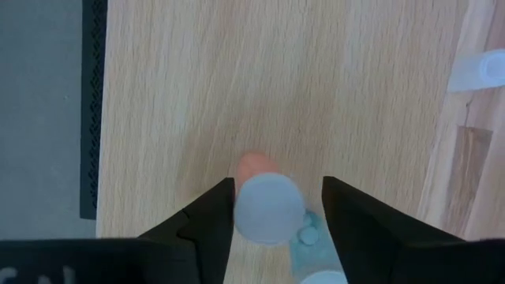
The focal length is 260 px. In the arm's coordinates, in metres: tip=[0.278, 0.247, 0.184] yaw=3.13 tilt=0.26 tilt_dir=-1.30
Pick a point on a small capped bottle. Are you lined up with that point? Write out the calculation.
Small capped bottle: pixel (268, 209)
Spot straight below the gripper: (278, 189)
Gap right in the image ≈ -0.004 m
Gap up in the image ≈ -0.002 m
Image right, in the arm's axes = (cos(yaw), sin(yaw)) = (cos(3.13), sin(3.13)) = (-1.000, 0.012)
Image up, in the arm's axes = (-sin(yaw), cos(yaw)) = (-0.012, -1.000)
Move = gap right × image right + gap up × image up = -0.004 × (-1.000, 0.012) + (-0.002) × (-0.012, -1.000) = (0.004, 0.002) m
Target = tip + move = (0.278, 0.247) + (0.004, 0.002) = (0.282, 0.249) m
Length of the move = √(0.004² + 0.002²) = 0.004 m
Lined up (within 0.02 m)? 0.004 < 0.02, so yes
